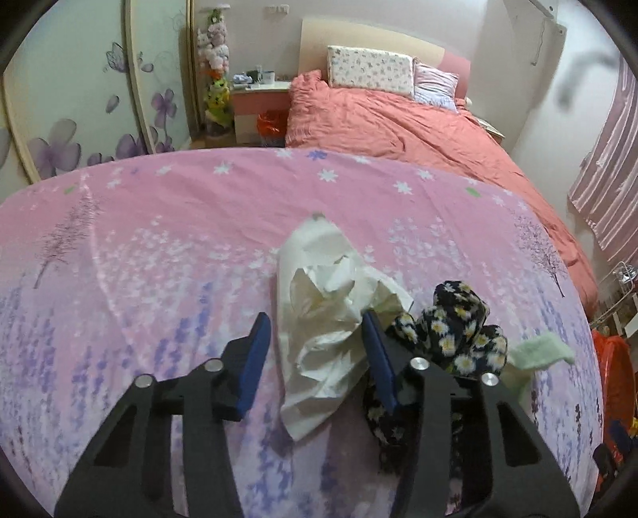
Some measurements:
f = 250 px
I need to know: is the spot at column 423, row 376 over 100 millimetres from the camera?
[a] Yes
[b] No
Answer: b
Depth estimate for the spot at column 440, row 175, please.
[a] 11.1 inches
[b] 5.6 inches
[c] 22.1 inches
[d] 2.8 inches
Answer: a
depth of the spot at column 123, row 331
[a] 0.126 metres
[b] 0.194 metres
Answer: a
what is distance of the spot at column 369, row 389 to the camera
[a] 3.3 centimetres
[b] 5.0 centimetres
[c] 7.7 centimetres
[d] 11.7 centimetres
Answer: d
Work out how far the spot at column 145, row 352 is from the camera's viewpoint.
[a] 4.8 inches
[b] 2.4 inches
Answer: a
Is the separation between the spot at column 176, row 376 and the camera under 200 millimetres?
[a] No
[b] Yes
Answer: b
